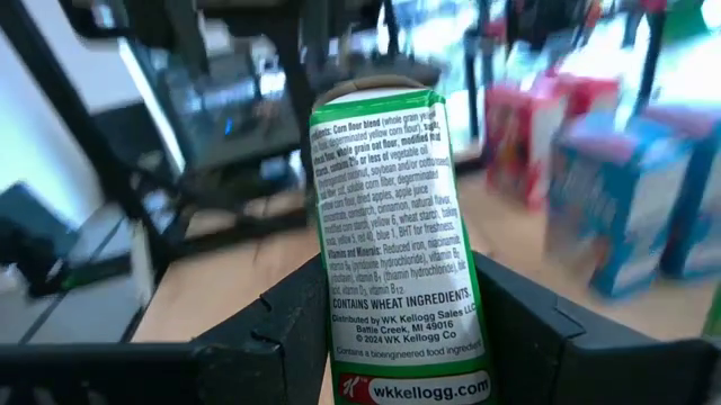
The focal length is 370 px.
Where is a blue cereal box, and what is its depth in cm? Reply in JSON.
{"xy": [620, 168], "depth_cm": 22.7}
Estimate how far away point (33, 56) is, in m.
0.526
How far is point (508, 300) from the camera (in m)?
0.075
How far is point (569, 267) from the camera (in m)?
0.303
